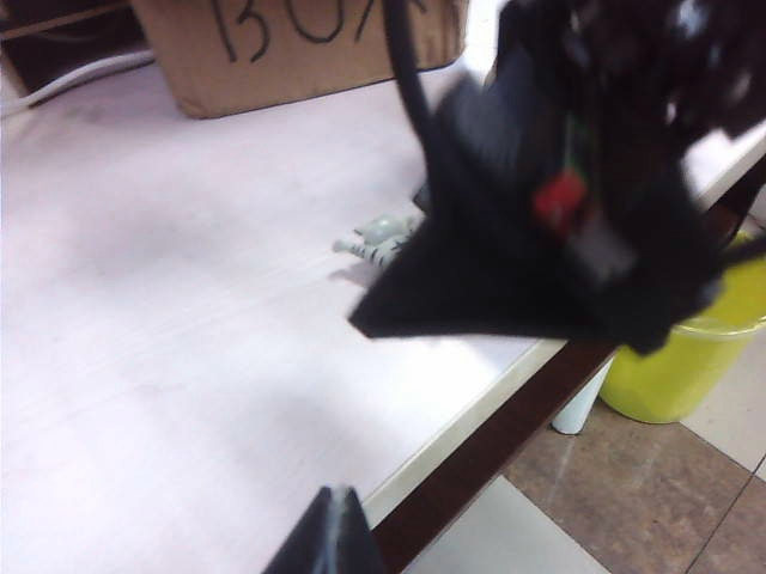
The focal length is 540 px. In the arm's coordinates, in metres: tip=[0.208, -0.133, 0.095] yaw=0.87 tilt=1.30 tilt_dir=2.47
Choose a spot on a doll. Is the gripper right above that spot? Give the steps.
Doll: at (381, 239)
Spot straight below the gripper: below the image
Gap right in the image ≈ -0.002 m
Gap up in the image ≈ 0.137 m
Image right, in the arm's axes = (cos(yaw), sin(yaw)) = (cos(0.87), sin(0.87)) = (0.645, 0.764)
Image up, in the arm's axes = (-sin(yaw), cos(yaw)) = (-0.764, 0.645)
Move = gap right × image right + gap up × image up = -0.002 × (0.645, 0.764) + 0.137 × (-0.764, 0.645) = (-0.106, 0.087) m
New position = tip + move = (0.208, -0.133) + (-0.106, 0.087) = (0.102, -0.046) m
Length of the move = √((-0.106)² + 0.087²) = 0.137 m
Lined up (within 0.02 m)? 0.137 ≥ 0.02, so no
